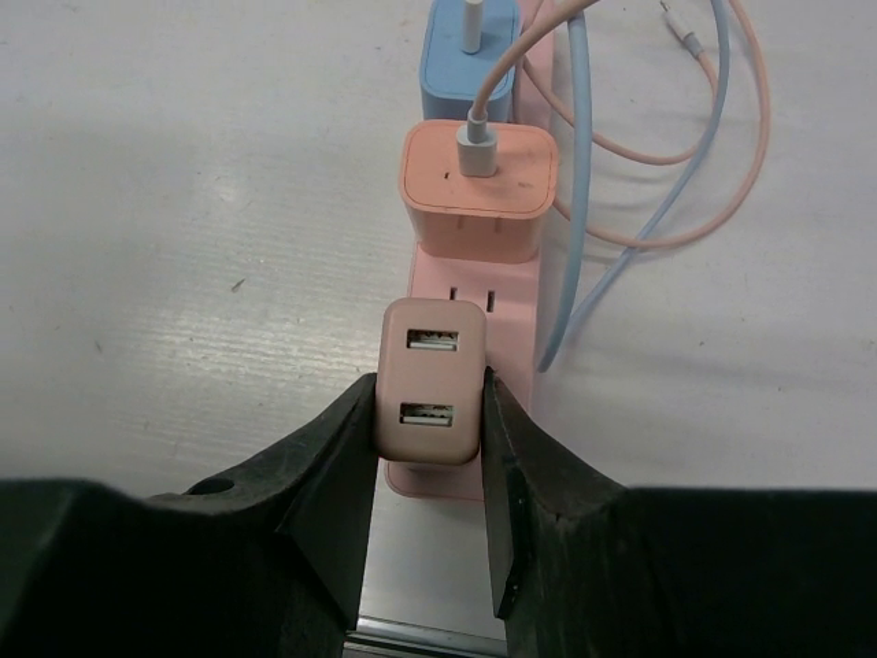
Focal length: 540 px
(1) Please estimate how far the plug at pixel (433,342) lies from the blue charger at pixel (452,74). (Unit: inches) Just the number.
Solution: 3
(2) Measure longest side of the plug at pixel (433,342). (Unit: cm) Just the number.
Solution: 4
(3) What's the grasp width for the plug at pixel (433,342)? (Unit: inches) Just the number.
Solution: 1
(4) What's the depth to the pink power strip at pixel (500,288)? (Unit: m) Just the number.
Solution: 0.18
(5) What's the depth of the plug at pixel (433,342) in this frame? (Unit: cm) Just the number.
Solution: 13
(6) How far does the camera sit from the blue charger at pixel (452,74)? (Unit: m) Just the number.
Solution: 0.15
